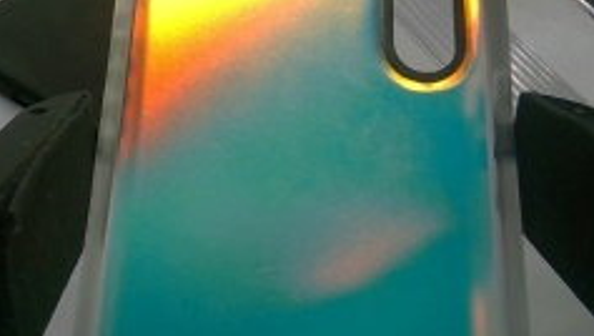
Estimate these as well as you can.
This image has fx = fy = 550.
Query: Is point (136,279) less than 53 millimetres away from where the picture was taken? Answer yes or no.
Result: No.
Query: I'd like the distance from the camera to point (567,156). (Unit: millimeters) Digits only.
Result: 85
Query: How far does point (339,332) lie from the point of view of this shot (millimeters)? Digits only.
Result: 82
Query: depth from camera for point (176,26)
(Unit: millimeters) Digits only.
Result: 88
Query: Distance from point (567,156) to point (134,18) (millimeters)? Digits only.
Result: 71
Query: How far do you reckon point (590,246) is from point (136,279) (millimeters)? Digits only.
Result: 66
